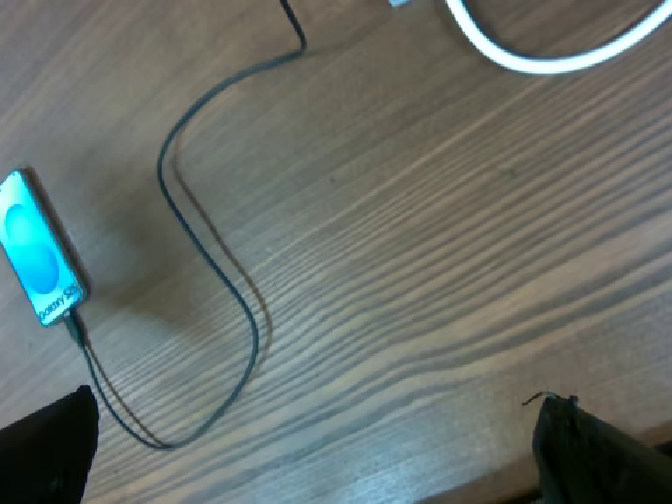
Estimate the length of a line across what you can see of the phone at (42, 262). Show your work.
True size ~ 14.3 cm
Endpoints: (1, 182), (66, 310)
Size in pixels = sqrt((66 - 1)**2 + (310 - 182)**2) = 144 px
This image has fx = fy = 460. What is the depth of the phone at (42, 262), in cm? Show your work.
Depth = focal length * true size / size in pixels = 460 * 14.3 / 144 = 45.7 cm
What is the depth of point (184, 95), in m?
0.369
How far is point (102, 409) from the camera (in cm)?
42.8
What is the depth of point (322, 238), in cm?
33.6
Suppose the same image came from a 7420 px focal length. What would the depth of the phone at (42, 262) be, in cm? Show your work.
Depth = focal length * true size / size in pixels = 7420 * 14.3 / 144 = 736.8 cm
